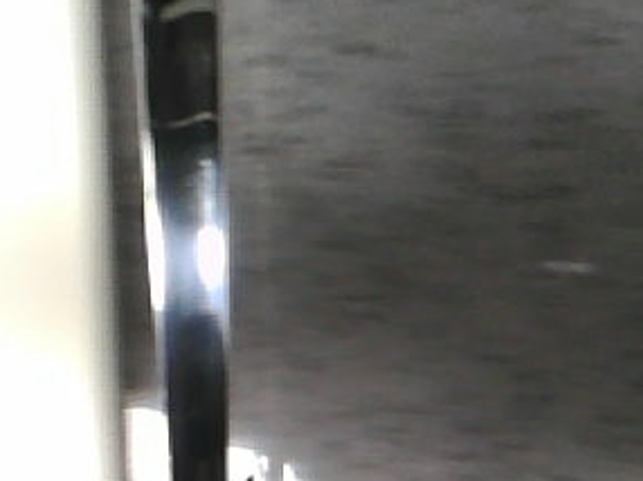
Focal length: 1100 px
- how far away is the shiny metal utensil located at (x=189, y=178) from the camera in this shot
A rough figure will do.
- ~10 cm
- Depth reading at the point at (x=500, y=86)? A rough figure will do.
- ~20 cm
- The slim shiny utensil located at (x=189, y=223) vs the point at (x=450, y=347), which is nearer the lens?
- The slim shiny utensil located at (x=189, y=223)
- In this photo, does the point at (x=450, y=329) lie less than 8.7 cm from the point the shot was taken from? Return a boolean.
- False
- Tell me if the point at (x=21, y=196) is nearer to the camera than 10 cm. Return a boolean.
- False
